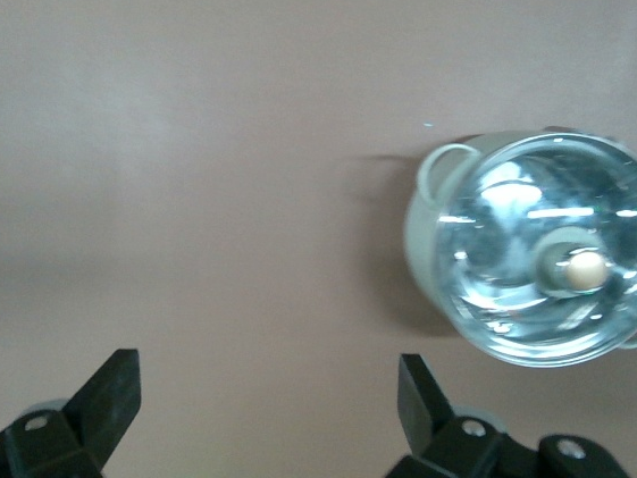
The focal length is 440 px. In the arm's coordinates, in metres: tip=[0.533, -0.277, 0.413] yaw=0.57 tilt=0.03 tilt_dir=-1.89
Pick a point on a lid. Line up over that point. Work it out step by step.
Lid: pixel (542, 248)
Where the gripper would land: (296, 224)
Error right in the image ≈ 0.236 m
Error up in the image ≈ -0.003 m
Image right, in the arm's axes = (cos(yaw), sin(yaw)) = (cos(0.57), sin(0.57)) = (0.842, 0.540)
Image up, in the arm's axes = (-sin(yaw), cos(yaw)) = (-0.540, 0.842)
Move = error right × image right + error up × image up = 0.236 × (0.842, 0.540) + (-0.003) × (-0.540, 0.842) = (0.200, 0.125) m
Goal = tip + move = (0.533, -0.277) + (0.200, 0.125) = (0.733, -0.152) m
Distance to move = √(0.200² + 0.125²) = 0.236 m
Lined up before moving (within 0.02 m)? 0.236 ≥ 0.02, so no
